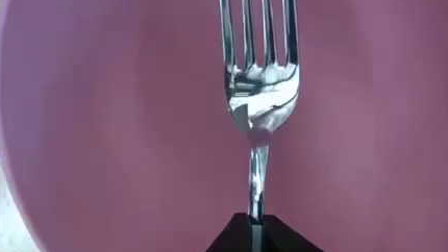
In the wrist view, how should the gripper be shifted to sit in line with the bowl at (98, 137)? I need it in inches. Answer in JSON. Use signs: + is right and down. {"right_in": -2.3, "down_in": -0.8}
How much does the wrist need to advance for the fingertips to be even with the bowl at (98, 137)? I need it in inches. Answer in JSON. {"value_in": 1.2}
